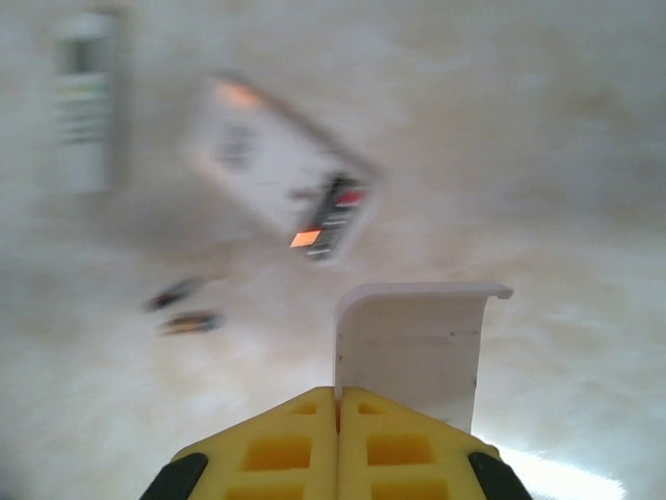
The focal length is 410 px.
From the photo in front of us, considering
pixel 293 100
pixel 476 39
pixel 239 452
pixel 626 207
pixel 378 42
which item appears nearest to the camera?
pixel 239 452

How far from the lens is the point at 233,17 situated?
25.1 cm

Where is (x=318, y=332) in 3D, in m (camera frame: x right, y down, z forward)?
(-0.008, 0.044, 0.230)

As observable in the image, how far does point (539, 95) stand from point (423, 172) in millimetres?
58

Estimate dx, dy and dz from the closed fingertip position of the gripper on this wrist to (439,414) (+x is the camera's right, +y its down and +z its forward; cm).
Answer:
(2.7, 0.6, 1.2)

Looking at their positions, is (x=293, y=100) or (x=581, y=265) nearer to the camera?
(x=581, y=265)

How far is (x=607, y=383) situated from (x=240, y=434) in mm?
159

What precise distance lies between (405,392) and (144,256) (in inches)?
10.13

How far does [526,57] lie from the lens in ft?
0.57

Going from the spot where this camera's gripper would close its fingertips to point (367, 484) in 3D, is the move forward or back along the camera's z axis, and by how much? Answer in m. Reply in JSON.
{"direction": "back", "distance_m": 0.037}

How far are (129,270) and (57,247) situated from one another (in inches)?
4.04

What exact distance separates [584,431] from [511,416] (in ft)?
0.09

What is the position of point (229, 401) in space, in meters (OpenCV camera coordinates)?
(-0.067, 0.095, 0.265)

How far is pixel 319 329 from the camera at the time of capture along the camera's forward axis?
0.752 feet

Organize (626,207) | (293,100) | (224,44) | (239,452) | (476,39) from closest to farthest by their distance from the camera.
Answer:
(239,452) → (626,207) → (476,39) → (293,100) → (224,44)

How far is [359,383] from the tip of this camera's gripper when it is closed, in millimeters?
8

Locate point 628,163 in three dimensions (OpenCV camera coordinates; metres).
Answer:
(0.115, -0.036, 0.158)

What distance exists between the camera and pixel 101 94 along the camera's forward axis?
29.7cm

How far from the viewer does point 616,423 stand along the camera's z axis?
163 mm

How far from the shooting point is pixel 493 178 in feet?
0.60

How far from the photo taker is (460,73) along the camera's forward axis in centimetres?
18.7

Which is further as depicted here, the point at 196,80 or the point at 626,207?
the point at 196,80

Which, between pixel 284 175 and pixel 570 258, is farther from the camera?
pixel 284 175

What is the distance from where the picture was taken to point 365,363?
9.7 cm

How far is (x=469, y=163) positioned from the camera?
187 mm

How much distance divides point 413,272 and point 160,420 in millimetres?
224

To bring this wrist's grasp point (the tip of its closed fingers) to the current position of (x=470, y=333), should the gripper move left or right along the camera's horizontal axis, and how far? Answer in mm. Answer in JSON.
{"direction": "right", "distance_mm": 35}
